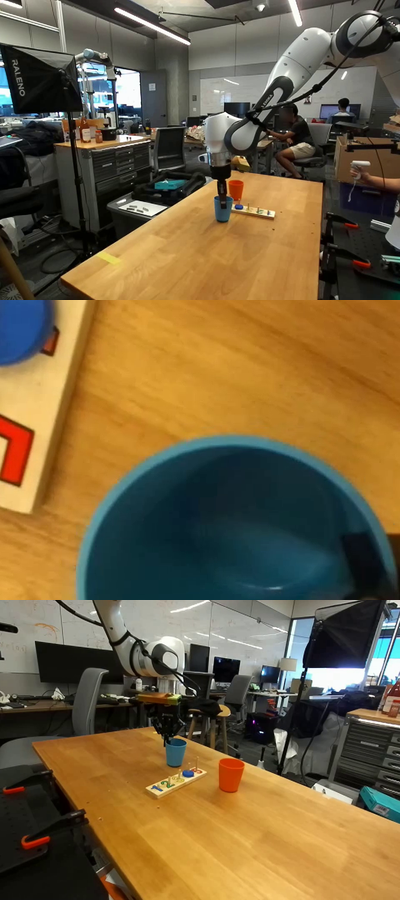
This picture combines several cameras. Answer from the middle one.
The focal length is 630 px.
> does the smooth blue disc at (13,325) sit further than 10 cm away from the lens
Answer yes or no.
yes
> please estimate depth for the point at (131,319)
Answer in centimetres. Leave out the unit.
23.1
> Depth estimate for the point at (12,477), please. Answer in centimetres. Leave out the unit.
23.5
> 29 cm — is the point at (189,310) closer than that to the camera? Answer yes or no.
yes
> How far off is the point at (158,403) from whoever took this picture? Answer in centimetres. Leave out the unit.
23.4
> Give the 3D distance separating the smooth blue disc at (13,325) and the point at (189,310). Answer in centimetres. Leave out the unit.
5.8
